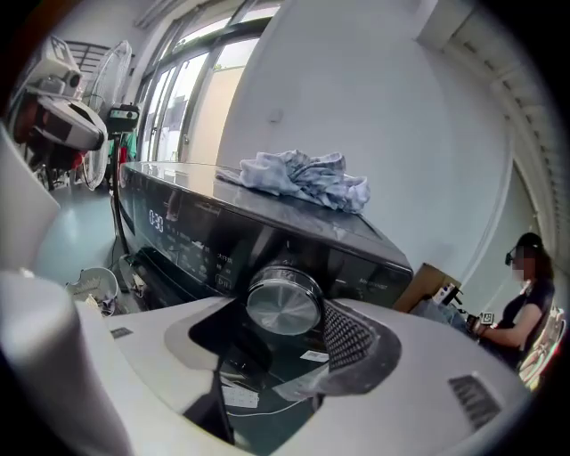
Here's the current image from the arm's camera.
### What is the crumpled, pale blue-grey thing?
A piece of cloth

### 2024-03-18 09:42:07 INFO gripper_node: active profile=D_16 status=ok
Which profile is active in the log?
The active profile is D_16.

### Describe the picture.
A fisheye view shows a gripper in front of a black appliance with a silver dial and a crumpled cloth on top, in a room with a fan and a person at the right.

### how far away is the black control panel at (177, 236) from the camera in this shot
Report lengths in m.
0.115

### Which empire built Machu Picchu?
The Inca Empire

